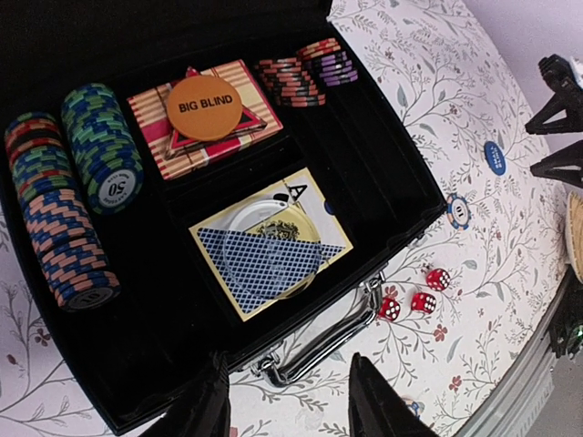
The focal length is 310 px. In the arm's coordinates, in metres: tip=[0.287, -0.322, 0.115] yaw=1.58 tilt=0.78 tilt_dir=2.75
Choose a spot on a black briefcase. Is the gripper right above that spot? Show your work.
Black briefcase: pixel (132, 350)
Spot straight below the gripper: (242, 340)
Gap right in the picture ≈ -0.064 m
Gap up in the picture ≈ -0.013 m
Picture right, in the arm's axes = (cos(yaw), sin(yaw)) = (cos(1.58), sin(1.58)) = (-0.009, 1.000)
Picture up, in the arm's axes = (-sin(yaw), cos(yaw)) = (-1.000, -0.009)
Move = gap right × picture right + gap up × picture up = -0.064 × (-0.009, 1.000) + (-0.013) × (-1.000, -0.009) = (0.014, -0.064) m
Goal = tip + move = (0.287, -0.322) + (0.014, -0.064) = (0.301, -0.386) m
Distance to move = √(0.014² + (-0.064)²) = 0.066 m
Lined up (within 0.02 m)? 0.066 ≥ 0.02, so no
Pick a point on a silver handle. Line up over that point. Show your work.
Silver handle: pixel (280, 377)
Spot straight below the gripper: (242, 340)
Gap right in the picture ≈ 0.030 m
Gap up in the picture ≈ -0.028 m
Picture right, in the arm's axes = (cos(yaw), sin(yaw)) = (cos(1.58), sin(1.58)) = (-0.009, 1.000)
Picture up, in the arm's axes = (-sin(yaw), cos(yaw)) = (-1.000, -0.009)
Move = gap right × picture right + gap up × picture up = 0.030 × (-0.009, 1.000) + (-0.028) × (-1.000, -0.009) = (0.028, 0.030) m
Goal = tip + move = (0.287, -0.322) + (0.028, 0.030) = (0.315, -0.292) m
Distance to move = √(0.028² + 0.030²) = 0.041 m
Lined up already (within 0.02 m)? 0.041 ≥ 0.02, so no
